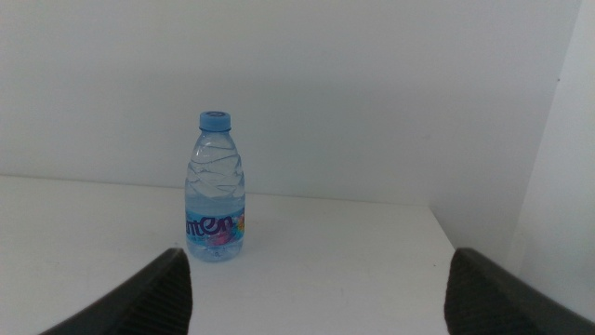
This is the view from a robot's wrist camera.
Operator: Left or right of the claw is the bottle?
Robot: left
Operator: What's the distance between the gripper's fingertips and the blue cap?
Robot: ~33.5 cm
